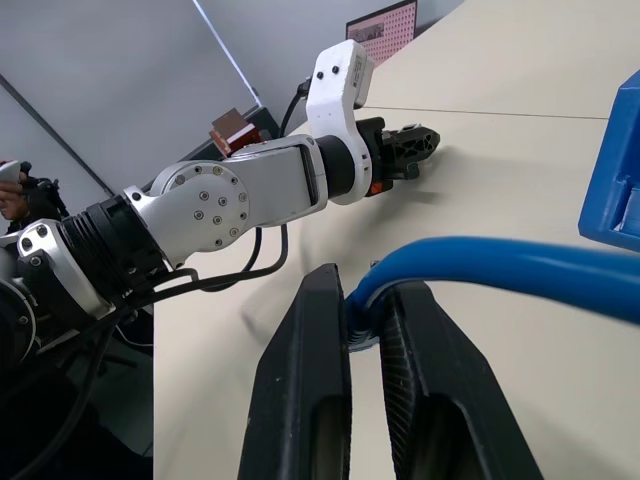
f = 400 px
If I'm looking through this camera, how far away is point (476, 181)?
=> 30.3 cm.
Looking at this photo, what's the depth of point (122, 273)?
=> 22.6 cm.
Pick the farther one: point (166, 219) or point (403, 214).
=> Point (403, 214).
Check which of point (43, 276) and point (273, 183) is farther from the camera.
=> Point (273, 183).
Could you estimate how far point (412, 322) is from the camera?
=> 7.0 cm.
I'm wondering how far point (476, 181) is from point (403, 214).
=> 6.0 cm.
